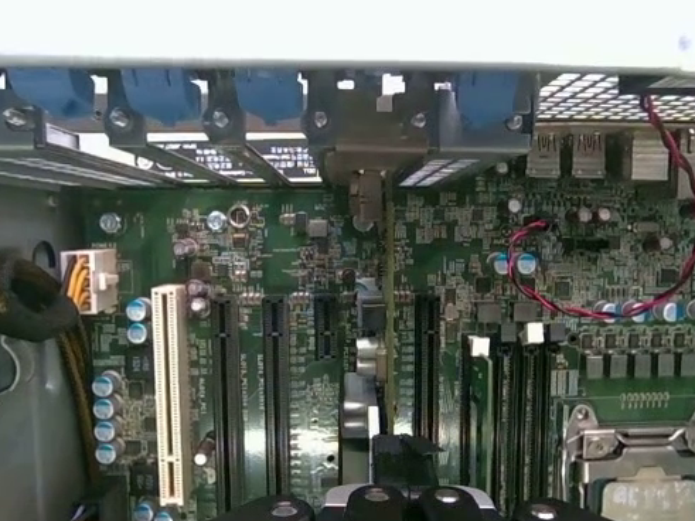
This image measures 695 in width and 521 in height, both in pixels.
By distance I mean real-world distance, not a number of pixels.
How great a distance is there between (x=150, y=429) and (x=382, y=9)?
0.203 m

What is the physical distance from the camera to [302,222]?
227 millimetres

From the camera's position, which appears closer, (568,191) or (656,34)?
(656,34)

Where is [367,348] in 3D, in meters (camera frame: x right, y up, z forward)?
(0.006, -0.027, 0.172)

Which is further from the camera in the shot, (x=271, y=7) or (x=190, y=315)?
(x=190, y=315)

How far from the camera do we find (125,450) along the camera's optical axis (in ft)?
0.745

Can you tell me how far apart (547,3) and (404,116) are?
4.1 cm

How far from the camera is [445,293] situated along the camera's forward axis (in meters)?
0.228

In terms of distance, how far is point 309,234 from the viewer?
22.7 centimetres

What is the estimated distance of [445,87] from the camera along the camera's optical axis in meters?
0.114

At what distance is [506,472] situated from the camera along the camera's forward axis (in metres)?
0.230

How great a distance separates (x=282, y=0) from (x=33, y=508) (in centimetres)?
20.1

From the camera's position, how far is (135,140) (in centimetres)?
11.9

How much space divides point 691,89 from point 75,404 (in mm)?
230

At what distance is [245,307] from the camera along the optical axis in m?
0.228

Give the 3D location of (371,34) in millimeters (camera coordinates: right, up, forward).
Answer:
(3, 30, 75)

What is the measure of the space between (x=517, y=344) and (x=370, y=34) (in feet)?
0.553

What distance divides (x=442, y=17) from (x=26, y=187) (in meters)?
0.175

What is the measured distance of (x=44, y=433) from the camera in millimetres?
206

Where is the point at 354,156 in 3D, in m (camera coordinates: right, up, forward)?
(0.002, 0.022, 0.120)

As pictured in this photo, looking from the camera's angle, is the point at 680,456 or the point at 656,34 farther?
the point at 680,456
